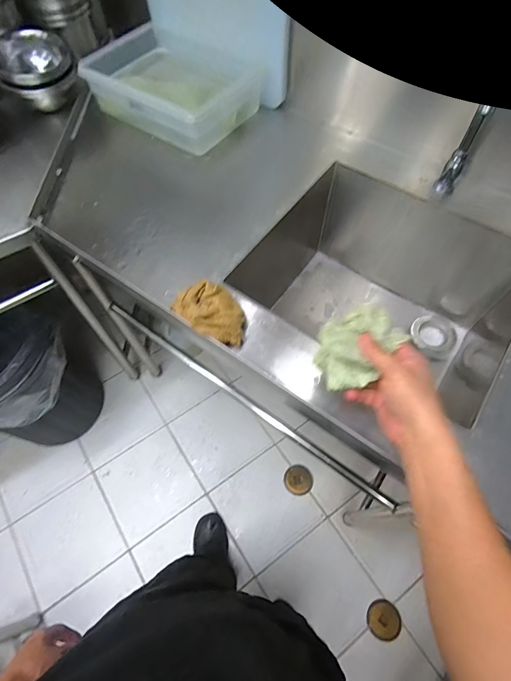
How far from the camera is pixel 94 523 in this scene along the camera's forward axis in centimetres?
122.7

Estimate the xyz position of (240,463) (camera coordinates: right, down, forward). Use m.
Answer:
(-0.056, 0.455, 1.327)

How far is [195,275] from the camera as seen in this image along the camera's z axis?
0.65 metres

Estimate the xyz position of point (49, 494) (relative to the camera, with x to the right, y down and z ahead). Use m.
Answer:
(-0.723, 0.540, 1.265)

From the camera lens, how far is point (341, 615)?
1.12 meters

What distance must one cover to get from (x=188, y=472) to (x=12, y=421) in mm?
598

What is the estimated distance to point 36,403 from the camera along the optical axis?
97.8 centimetres

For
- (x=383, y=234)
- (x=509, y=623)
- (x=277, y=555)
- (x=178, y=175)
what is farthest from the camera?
(x=277, y=555)

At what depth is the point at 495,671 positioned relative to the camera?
0.27 m

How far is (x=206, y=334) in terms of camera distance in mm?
572

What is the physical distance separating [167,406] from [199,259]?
882 mm

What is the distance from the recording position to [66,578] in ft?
3.78

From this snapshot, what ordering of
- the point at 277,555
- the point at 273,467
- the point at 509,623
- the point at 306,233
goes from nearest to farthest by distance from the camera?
the point at 509,623, the point at 306,233, the point at 277,555, the point at 273,467

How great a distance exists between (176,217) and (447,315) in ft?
2.42

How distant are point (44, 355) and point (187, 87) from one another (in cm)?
75.5

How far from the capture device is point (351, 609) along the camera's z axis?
3.695 ft

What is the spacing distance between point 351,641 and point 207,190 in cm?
132.9

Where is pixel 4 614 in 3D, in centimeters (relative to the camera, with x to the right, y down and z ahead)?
(-78.4, 85.6, 112.3)

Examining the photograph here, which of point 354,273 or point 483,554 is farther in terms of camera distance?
point 354,273

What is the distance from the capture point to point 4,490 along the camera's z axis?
4.131 ft

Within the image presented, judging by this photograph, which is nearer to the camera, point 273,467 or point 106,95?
point 106,95

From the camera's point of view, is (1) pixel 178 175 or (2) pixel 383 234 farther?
(2) pixel 383 234

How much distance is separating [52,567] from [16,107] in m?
1.33
